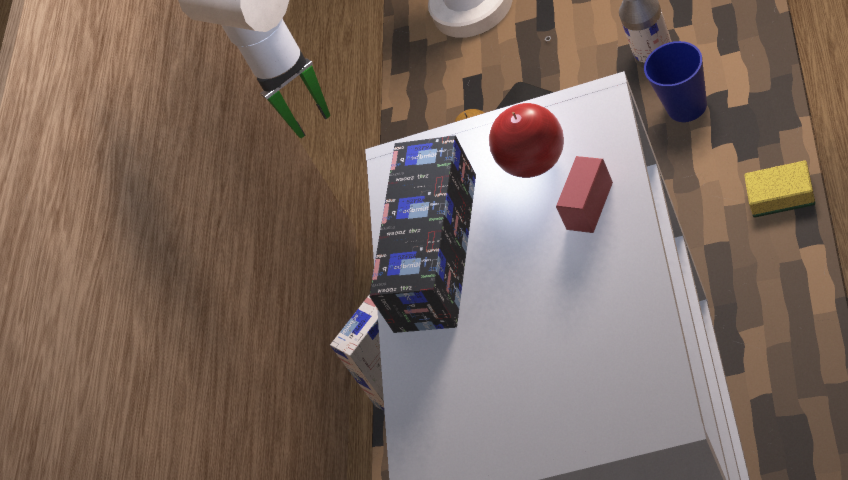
camera depth of the block at (584, 194) (feet) ... 5
real distance the point at (372, 381) to the sponge at (779, 189) (feet) ... 2
the sponge at (779, 189) z distance from camera (feet) ... 7
